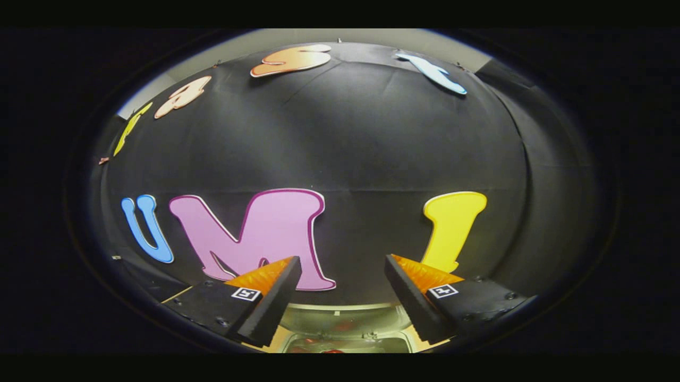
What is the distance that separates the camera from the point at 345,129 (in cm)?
21.5

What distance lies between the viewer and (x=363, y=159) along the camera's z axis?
228mm

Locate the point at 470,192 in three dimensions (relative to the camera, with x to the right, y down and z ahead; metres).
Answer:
(0.273, -0.026, 0.247)

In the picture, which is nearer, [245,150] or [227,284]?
[227,284]

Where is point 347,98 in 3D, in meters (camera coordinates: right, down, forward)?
(0.012, -0.190, 0.201)

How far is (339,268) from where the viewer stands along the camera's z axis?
0.276m

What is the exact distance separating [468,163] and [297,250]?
1.267ft

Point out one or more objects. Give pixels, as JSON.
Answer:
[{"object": "pop can", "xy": [332, 347]}]

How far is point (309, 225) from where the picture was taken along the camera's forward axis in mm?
249

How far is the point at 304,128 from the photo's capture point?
211 millimetres

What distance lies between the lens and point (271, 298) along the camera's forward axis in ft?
0.226

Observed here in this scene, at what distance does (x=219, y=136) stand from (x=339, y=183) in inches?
9.69

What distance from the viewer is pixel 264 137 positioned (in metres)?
0.208

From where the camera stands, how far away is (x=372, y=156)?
22.7 cm

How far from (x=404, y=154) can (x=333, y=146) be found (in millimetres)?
111

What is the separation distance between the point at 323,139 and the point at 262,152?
9.8cm

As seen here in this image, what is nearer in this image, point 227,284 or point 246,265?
point 227,284
